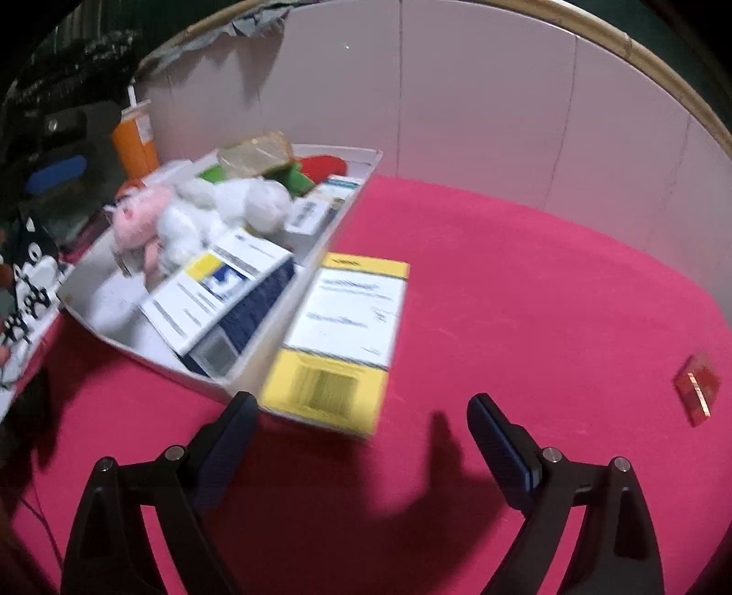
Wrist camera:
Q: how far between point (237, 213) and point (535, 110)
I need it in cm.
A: 31.9 centimeters
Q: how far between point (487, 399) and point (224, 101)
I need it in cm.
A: 47.5 centimeters
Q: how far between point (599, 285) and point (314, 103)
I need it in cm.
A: 38.6 centimeters
